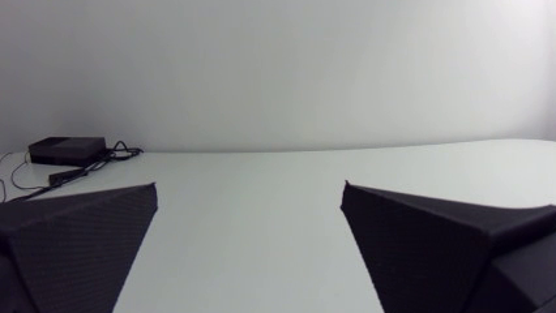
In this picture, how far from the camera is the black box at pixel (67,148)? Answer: 667 mm
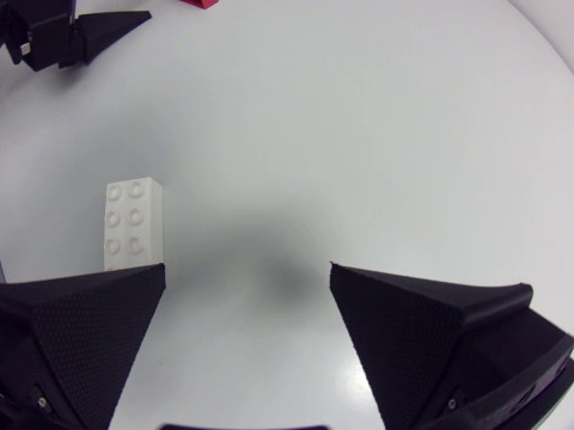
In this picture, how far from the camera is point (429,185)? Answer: 166 mm
